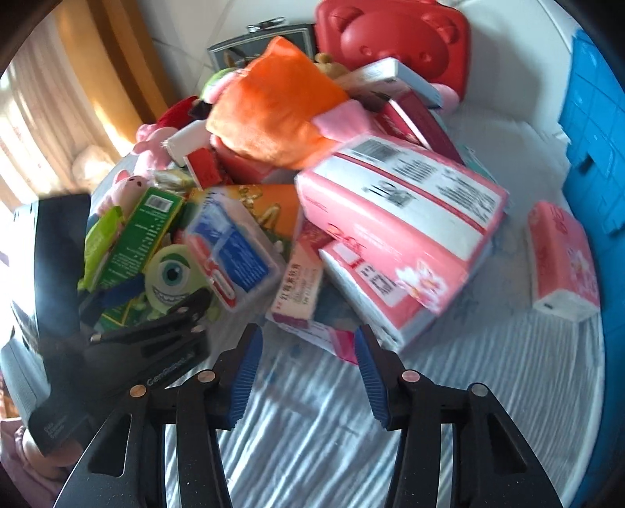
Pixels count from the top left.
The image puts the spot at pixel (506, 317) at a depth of 161 millimetres.
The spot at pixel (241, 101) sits 139 millimetres from the camera.
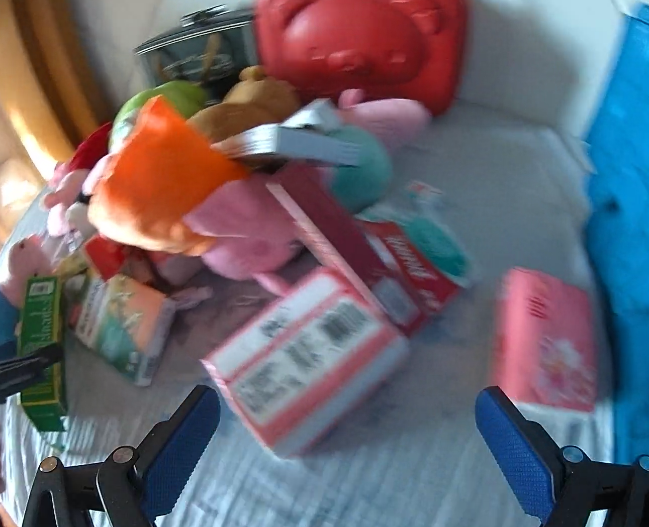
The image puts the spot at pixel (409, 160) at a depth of 375 millimetres.
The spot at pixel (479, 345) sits 234 millimetres from the camera.
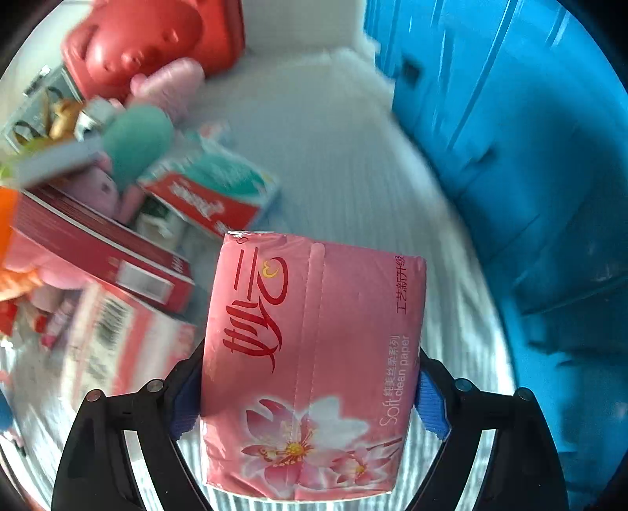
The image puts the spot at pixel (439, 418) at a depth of 61 millimetres.
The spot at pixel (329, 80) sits 297 millimetres from the camera.
